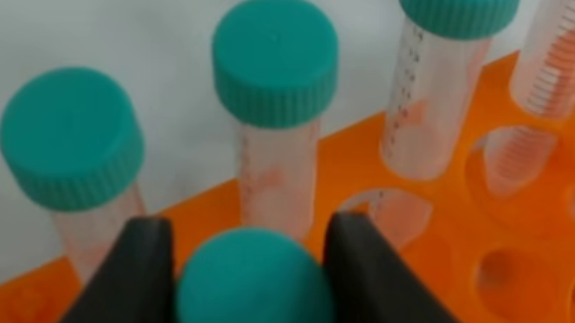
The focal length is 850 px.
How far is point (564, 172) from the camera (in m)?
0.219
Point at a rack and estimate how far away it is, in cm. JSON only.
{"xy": [554, 246], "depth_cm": 19.7}
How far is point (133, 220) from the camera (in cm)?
11.9
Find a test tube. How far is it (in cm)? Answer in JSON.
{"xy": [252, 312], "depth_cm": 10.2}
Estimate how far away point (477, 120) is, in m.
0.209
